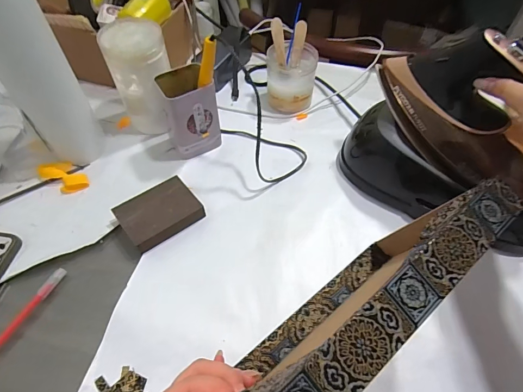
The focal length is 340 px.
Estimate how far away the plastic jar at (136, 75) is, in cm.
52.1
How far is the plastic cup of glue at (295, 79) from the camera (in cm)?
58.9
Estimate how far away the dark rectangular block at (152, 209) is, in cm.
45.6
